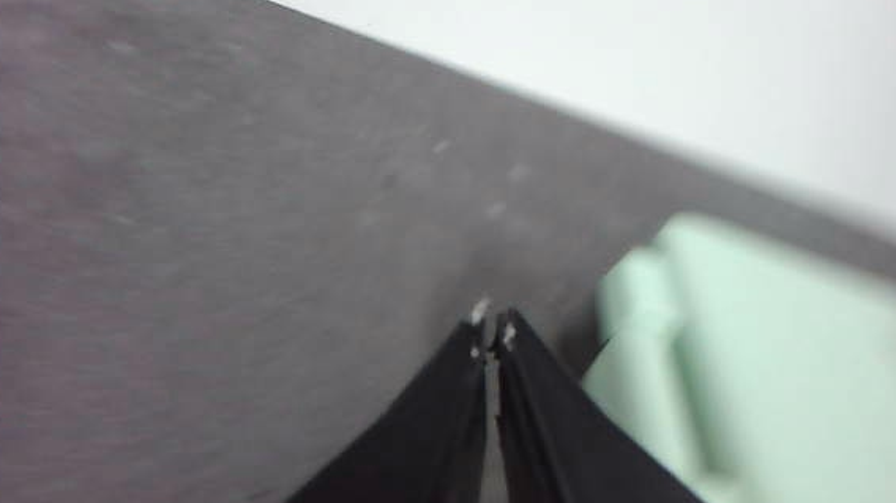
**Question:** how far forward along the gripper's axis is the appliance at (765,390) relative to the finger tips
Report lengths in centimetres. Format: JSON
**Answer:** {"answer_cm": 10.5}

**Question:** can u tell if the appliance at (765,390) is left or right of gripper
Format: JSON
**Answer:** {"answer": "right"}

